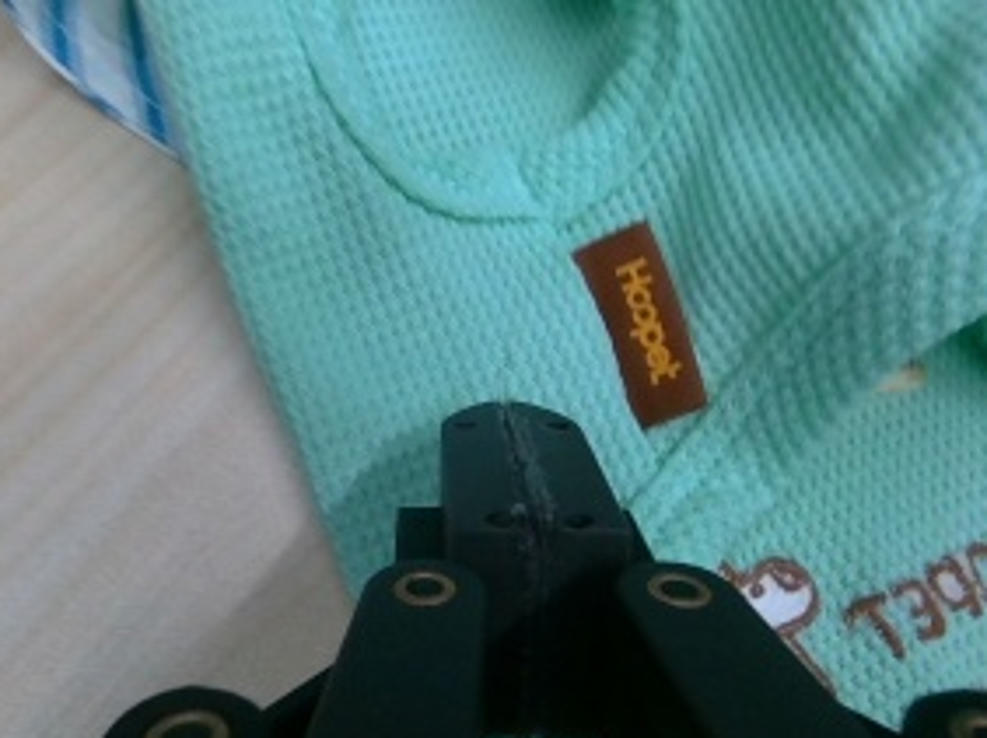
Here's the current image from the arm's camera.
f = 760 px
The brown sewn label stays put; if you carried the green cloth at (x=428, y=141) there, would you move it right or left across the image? right
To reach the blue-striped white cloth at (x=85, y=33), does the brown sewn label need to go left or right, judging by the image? left
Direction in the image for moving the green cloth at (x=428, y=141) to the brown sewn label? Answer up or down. down
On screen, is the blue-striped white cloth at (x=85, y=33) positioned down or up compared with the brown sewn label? up
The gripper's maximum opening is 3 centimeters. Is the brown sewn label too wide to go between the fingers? no
